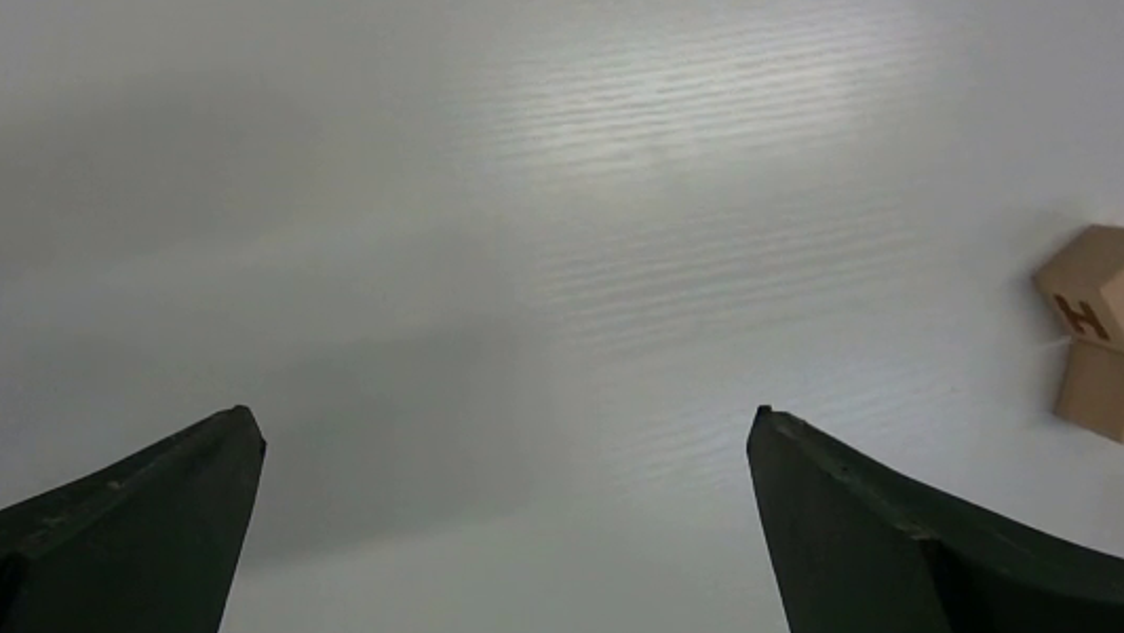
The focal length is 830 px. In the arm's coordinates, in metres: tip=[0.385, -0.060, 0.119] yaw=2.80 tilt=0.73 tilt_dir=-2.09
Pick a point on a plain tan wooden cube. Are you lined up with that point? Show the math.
Plain tan wooden cube: pixel (1116, 285)
Going straight down, the gripper lands at: (461, 332)
Offset right in the picture ≈ 0.207 m
Offset up in the picture ≈ 0.011 m
Picture right, in the arm's axes = (cos(yaw), sin(yaw)) = (cos(2.80), sin(2.80)) = (-0.942, 0.335)
Picture up, in the arm's axes = (-sin(yaw), cos(yaw)) = (-0.335, -0.942)
Move = offset right * picture right + offset up * picture up = 0.207 * (-0.942, 0.335) + 0.011 * (-0.335, -0.942) = (-0.199, 0.059) m
New position = tip + move = (0.385, -0.060) + (-0.199, 0.059) = (0.186, -0.001) m
Length of the move = sqrt((-0.199)^2 + 0.059^2) = 0.208 m
Lined up (within 0.02 m)? 0.208 >= 0.02, so no
